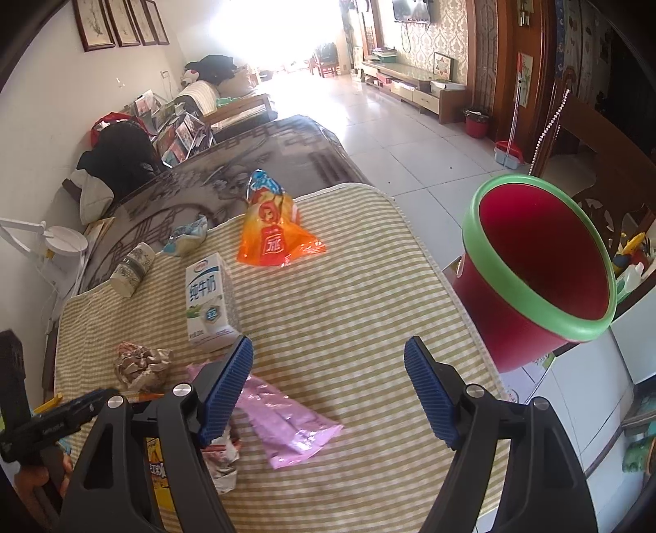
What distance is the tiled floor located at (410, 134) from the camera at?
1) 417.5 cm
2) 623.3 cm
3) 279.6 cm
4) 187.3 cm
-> 4
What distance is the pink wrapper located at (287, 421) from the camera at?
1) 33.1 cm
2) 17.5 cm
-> 2
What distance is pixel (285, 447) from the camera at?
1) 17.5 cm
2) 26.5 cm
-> 1
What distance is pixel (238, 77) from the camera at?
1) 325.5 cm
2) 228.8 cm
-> 2
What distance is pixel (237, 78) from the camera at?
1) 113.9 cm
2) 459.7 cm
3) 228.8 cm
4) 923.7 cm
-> 3
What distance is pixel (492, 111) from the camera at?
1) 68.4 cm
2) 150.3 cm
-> 2
